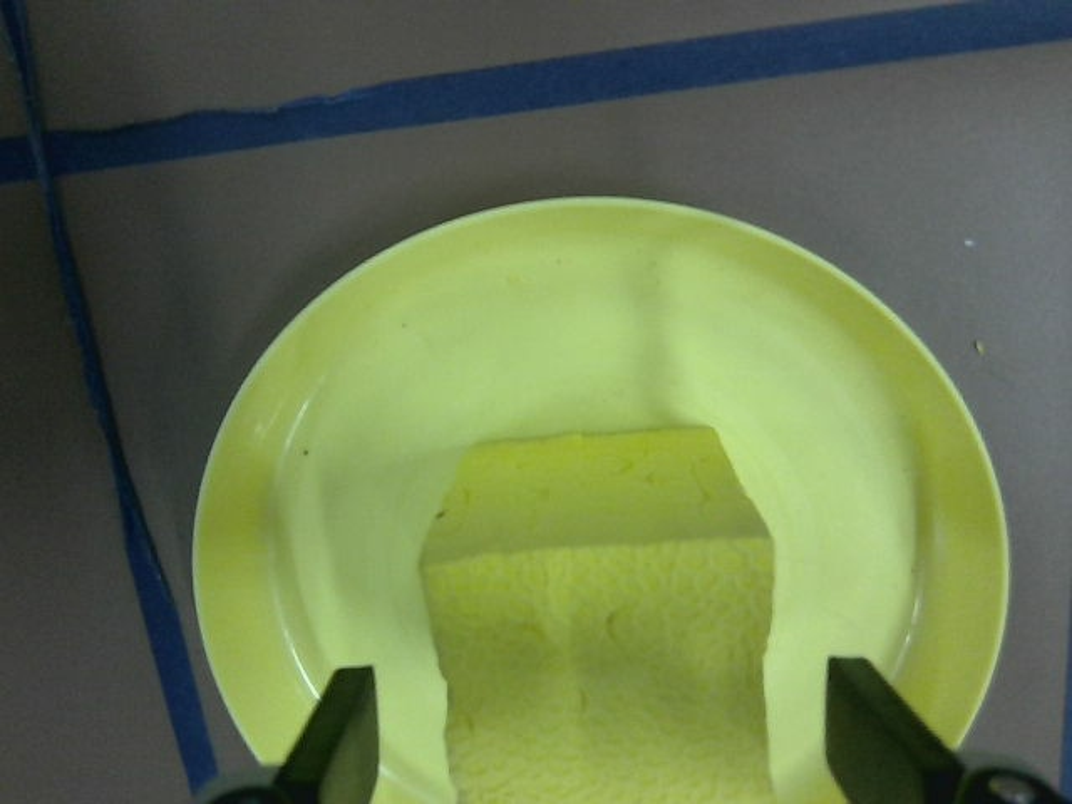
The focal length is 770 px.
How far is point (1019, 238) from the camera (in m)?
0.179
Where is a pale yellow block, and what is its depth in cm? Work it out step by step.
Pixel: (603, 670)
Edges: (429, 615), (771, 615)
Apparent size = 771 - 429 = 342 px
True size ≈ 6.2 cm
Depth = focal length * true size / apparent size = 770 * 6.2 / 342 = 14.0 cm
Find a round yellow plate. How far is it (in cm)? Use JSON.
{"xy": [587, 317], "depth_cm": 18.1}
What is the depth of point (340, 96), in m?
0.178
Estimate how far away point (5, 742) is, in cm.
23.0
